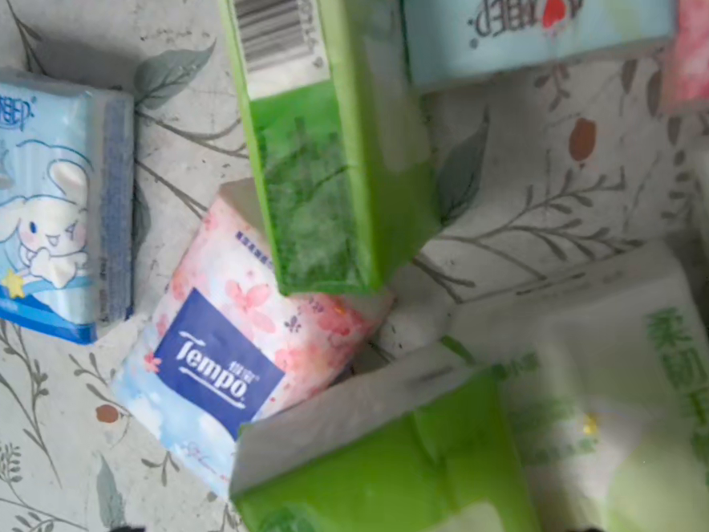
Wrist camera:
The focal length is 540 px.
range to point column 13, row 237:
166 mm
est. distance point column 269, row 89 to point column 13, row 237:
110 mm
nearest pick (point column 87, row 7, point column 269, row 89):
point column 269, row 89
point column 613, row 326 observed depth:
114 mm
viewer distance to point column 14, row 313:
176 mm
